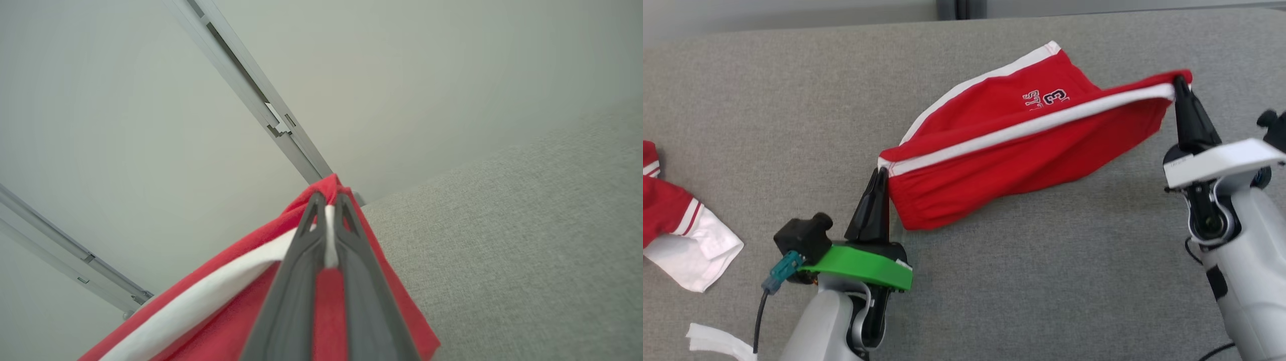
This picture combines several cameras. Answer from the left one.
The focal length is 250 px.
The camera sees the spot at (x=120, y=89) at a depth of 590 mm.
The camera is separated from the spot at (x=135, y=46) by 534 mm.
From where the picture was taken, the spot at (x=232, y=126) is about 613 mm away.
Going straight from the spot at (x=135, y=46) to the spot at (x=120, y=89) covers 124 mm.
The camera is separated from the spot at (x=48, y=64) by 569 mm.
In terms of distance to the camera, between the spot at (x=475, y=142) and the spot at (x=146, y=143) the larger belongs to the spot at (x=146, y=143).
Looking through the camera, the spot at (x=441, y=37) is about 462 mm away.
